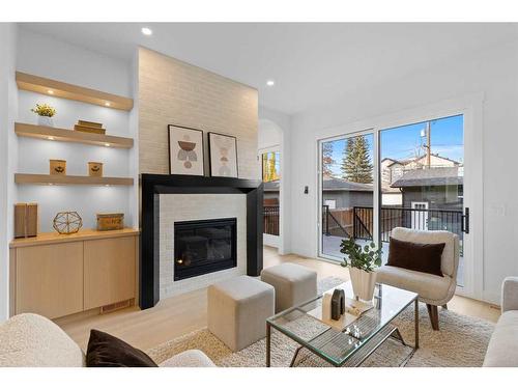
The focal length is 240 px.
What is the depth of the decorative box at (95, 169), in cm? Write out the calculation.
Edges: (95, 161), (95, 176)
Physical size ≈ 16.4 cm
Size in the image = 176 - 161 = 15 px
Depth = focal length · physical size / size in the image = 240 · 16.4 / 15 = 262.4 cm
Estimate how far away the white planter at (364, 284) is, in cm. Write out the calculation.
Edges: (362, 269), (362, 300)
Physical size ≈ 23.4 cm
Size in the image = 300 - 269 = 31 px
Depth = focal length · physical size / size in the image = 240 · 23.4 / 31 = 181.2 cm
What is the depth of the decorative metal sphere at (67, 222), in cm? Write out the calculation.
Edges: (52, 222), (82, 222)
Physical size ≈ 31.1 cm
Size in the image = 82 - 52 = 30 px
Depth = focal length · physical size / size in the image = 240 · 31.1 / 30 = 248.8 cm
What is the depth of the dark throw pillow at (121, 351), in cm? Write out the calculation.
Edges: (85, 364), (157, 365)
Physical size ≈ 26.9 cm
Size in the image = √((157 - 85)² + (365 - 364)²) = 72 px
Depth = focal length · physical size / size in the image = 240 · 26.9 / 72 = 89.7 cm
